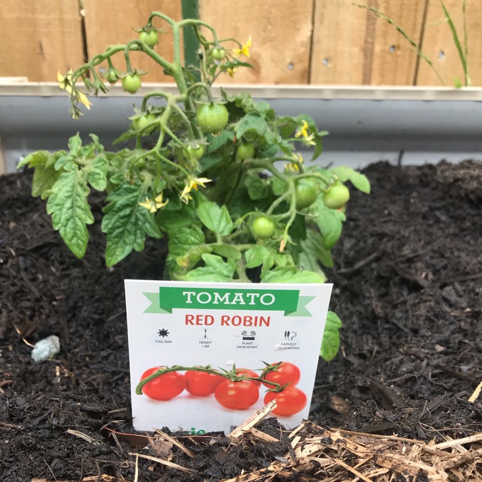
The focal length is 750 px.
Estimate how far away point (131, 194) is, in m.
0.34
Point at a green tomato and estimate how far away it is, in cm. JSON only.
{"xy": [212, 117], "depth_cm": 31.1}
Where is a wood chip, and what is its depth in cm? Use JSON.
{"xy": [165, 463], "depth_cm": 29.3}
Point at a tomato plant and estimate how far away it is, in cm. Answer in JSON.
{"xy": [203, 184], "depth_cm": 32.6}
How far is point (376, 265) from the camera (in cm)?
43.3
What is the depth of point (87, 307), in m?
0.40
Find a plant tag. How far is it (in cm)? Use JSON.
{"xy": [220, 351], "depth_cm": 31.4}
